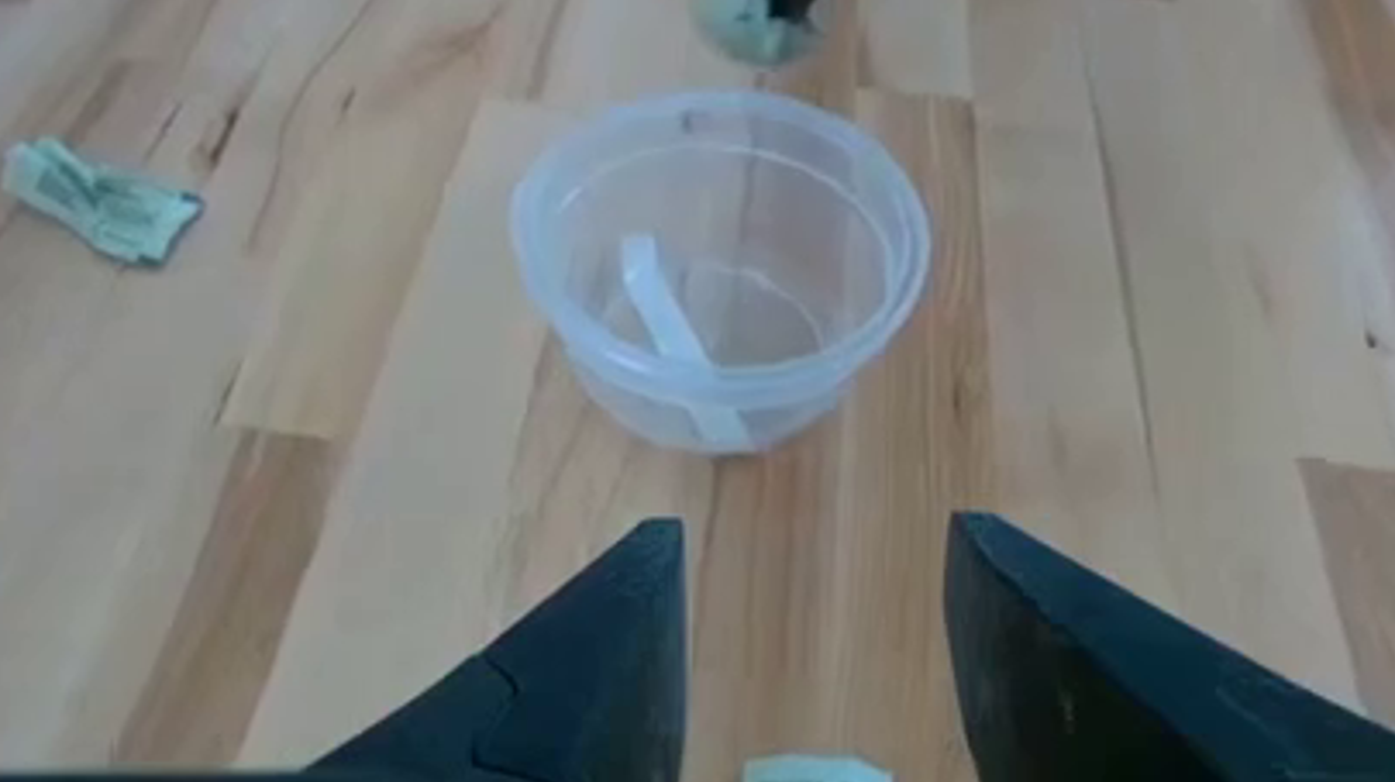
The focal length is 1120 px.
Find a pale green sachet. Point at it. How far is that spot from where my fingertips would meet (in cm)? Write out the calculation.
Where the fingertips would meet: at (831, 568), depth ≈ 11.0 cm
Pale green sachet: at (111, 204), depth ≈ 34.3 cm
Forward = object depth − fingertip depth = 34.3 − 11.0 = 23.3 cm
Right of the fingertips ≈ -20.1 cm
Down from the fingertips ≈ -7.1 cm
Straight-line distance = √(forward² + right² + down²) = √(23.3² + (-20.1)² + (-7.1)²) = 31.6 cm
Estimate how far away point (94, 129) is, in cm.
37.1
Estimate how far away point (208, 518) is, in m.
0.284
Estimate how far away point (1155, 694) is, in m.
0.069
